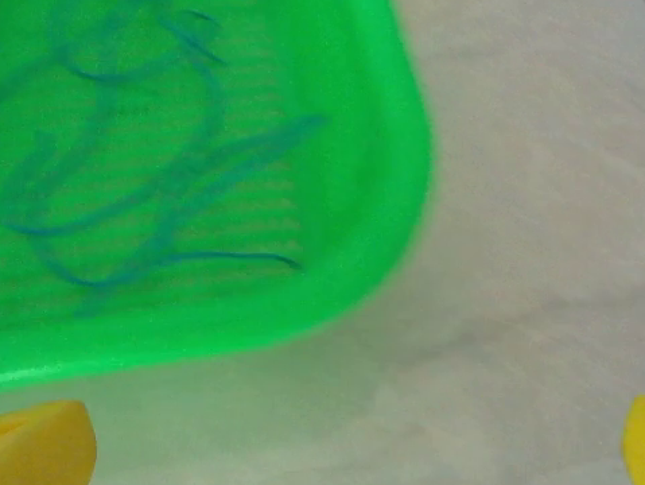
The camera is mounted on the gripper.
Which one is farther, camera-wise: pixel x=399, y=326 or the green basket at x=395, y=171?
Pixel x=399, y=326
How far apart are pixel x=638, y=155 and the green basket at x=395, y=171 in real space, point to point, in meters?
Around 0.19 m
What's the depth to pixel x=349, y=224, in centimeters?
Around 16 cm
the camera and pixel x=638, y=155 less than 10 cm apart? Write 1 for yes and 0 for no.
0
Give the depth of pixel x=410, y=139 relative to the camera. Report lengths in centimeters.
Around 16 cm
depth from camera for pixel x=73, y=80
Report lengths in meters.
Around 0.30 m
